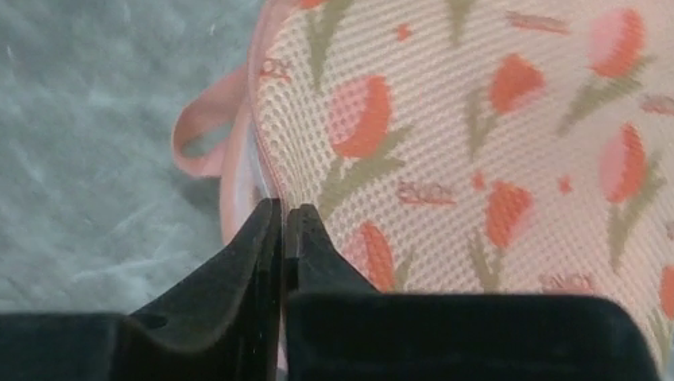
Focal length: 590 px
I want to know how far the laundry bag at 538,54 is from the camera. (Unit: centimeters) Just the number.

20.8

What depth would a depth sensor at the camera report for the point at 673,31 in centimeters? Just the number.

21.9

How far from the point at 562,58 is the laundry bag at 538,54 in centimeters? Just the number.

1.0

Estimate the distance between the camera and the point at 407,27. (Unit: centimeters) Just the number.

19.5

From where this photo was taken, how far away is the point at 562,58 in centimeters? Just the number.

21.0

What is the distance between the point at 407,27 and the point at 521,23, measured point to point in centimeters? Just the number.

4.4

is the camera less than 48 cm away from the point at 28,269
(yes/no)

yes

